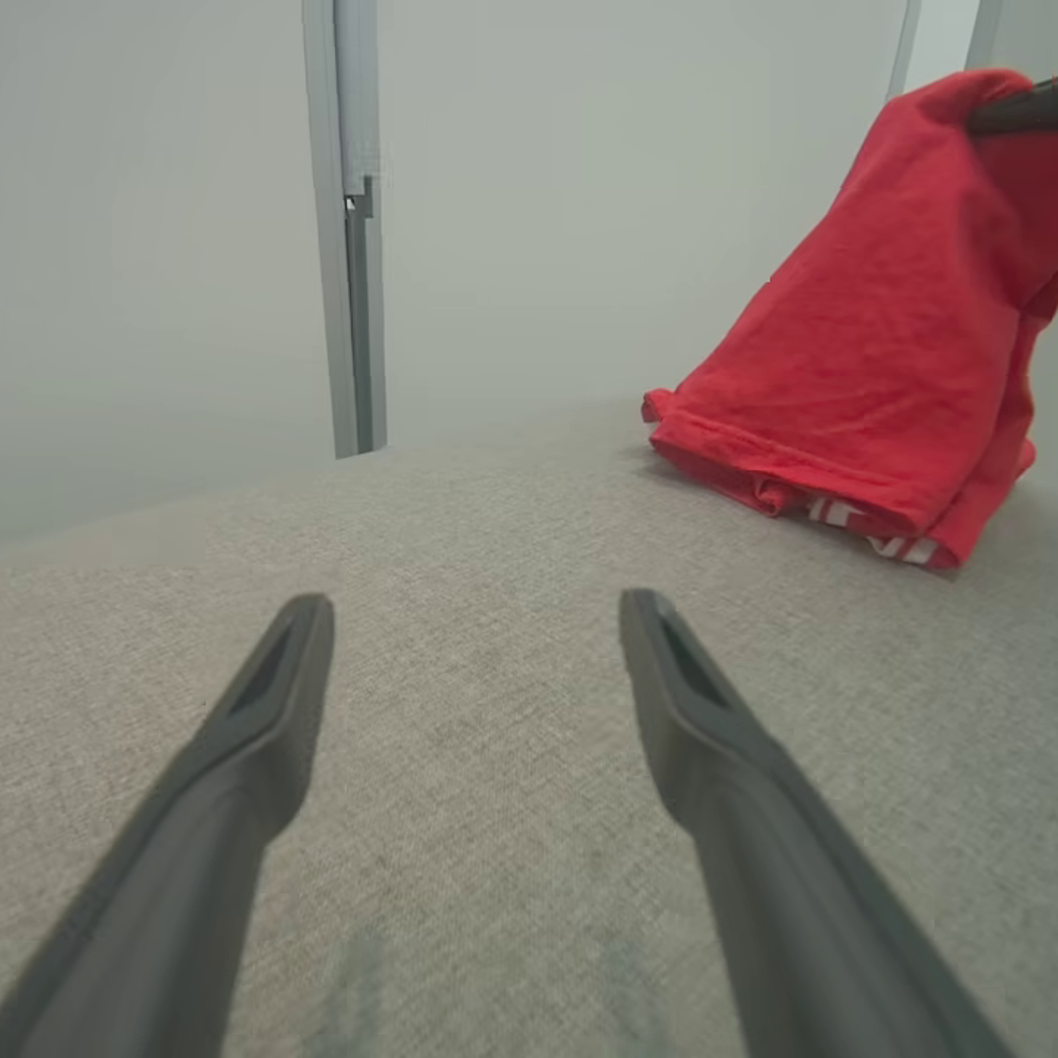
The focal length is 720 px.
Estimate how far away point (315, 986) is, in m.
0.13
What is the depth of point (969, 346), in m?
0.28
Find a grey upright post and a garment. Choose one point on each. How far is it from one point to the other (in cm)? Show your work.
Grey upright post: pixel (347, 219), depth ≈ 65.6 cm
Garment: pixel (901, 353), depth ≈ 29.5 cm
Difference in the image plane ≈ 37.7 cm
Depth difference = 65.6 − 29.5 = 36.1 cm
Total distance = √(difference in the image plane² + depth difference²) = √(37.7² + 36.1²) = 52.2 cm
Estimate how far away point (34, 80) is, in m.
0.46
